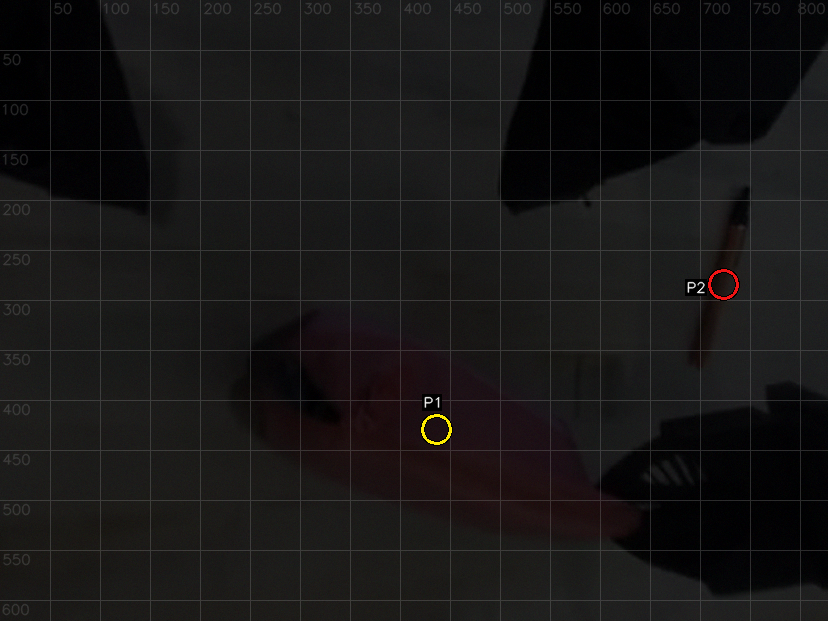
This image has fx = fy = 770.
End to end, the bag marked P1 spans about 8.9 in.
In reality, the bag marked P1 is 3.2 in wide.
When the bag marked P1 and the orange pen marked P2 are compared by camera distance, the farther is the orange pen.
